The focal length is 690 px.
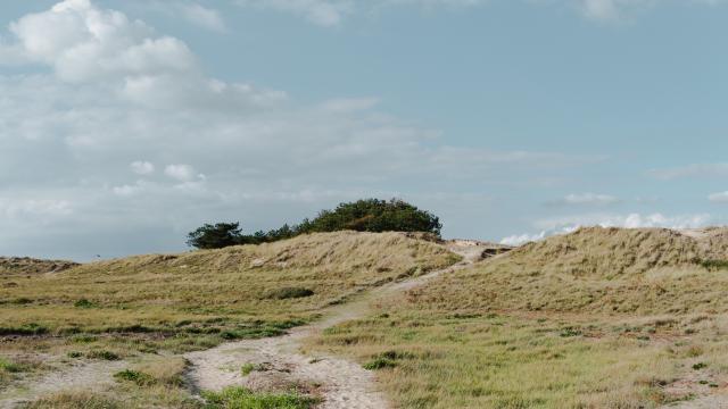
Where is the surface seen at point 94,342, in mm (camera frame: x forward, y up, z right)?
(27609, -5544, -10791)

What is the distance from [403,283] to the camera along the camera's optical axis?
5316cm

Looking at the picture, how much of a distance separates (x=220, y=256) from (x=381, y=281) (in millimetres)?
27282

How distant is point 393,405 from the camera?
57.4ft

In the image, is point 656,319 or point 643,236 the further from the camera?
point 643,236

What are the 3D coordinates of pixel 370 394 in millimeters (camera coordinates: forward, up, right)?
(18656, -5164, 170)

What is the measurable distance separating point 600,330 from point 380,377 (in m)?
15.8

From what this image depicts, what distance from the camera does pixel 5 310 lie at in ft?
139

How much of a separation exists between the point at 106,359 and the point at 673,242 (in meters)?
43.1

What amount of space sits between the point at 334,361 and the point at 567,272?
3146 cm

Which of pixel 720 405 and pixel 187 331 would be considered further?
pixel 187 331

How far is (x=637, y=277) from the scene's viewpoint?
47188mm

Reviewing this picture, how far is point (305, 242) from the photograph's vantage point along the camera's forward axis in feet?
241

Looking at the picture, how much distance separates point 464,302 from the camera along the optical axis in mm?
44375

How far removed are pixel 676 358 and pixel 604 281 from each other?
84.0ft

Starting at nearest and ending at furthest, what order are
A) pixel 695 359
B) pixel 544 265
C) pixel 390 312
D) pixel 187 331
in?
pixel 695 359
pixel 187 331
pixel 390 312
pixel 544 265

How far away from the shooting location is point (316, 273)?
6166cm

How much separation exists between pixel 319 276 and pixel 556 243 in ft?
67.1

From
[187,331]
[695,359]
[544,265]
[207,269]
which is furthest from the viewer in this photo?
[207,269]

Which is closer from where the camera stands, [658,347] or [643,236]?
[658,347]

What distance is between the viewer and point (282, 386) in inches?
755

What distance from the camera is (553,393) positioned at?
60.0 feet

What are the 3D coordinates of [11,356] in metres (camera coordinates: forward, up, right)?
(22.06, -4.87, -11.28)
